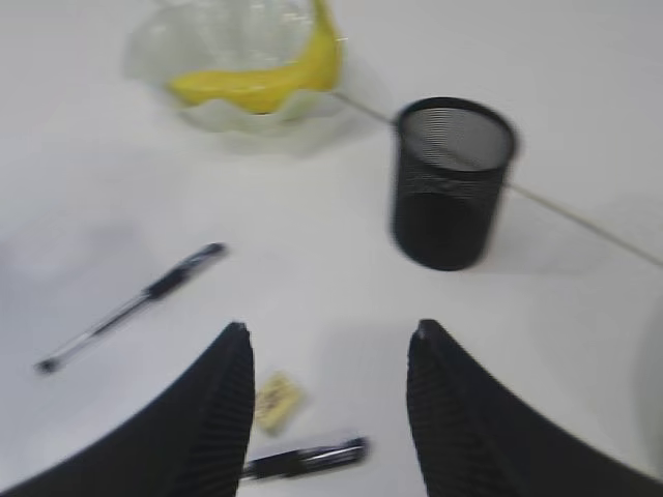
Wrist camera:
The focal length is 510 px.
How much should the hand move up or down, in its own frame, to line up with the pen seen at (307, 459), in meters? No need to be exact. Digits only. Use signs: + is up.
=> -0.17
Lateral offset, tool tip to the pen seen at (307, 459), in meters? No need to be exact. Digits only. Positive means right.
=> -0.01
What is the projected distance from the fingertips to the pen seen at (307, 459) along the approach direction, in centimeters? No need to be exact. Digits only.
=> 11
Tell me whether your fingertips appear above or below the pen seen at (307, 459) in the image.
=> above
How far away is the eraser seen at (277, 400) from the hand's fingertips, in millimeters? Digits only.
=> 207
